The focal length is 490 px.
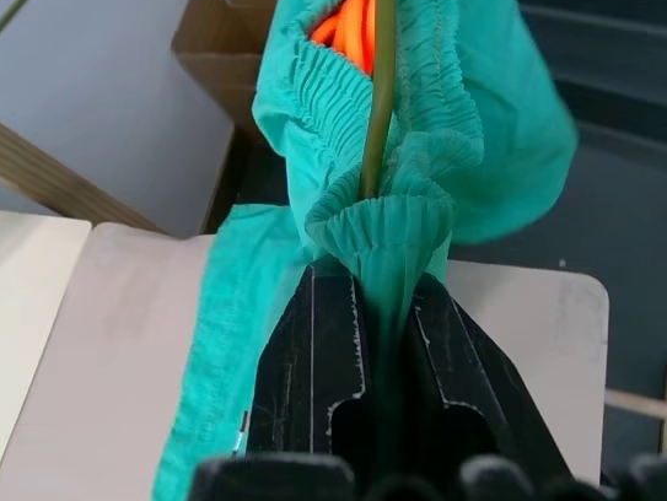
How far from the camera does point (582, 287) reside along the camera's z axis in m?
0.298

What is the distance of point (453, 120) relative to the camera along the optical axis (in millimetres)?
109

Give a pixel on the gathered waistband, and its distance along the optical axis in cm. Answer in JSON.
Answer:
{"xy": [414, 216], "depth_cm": 7.2}

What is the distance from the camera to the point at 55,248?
429 millimetres

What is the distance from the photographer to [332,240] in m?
0.076

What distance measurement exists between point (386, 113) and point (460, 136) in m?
0.019

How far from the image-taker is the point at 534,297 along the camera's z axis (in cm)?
30.3

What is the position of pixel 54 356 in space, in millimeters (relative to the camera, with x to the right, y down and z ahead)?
(-222, 85, 384)

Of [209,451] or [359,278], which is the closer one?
[359,278]

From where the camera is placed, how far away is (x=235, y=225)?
0.422 meters

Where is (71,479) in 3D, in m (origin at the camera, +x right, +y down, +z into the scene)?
(-0.183, 0.161, 0.338)

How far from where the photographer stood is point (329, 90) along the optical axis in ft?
0.381

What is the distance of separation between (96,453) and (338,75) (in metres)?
0.336

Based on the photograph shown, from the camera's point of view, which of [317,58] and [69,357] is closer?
[317,58]

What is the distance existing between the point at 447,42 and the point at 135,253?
1.173 feet

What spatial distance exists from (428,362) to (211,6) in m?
1.263

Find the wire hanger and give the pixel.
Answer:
(380, 74)

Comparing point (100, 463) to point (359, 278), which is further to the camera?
point (100, 463)

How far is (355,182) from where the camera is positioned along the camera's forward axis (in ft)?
0.308
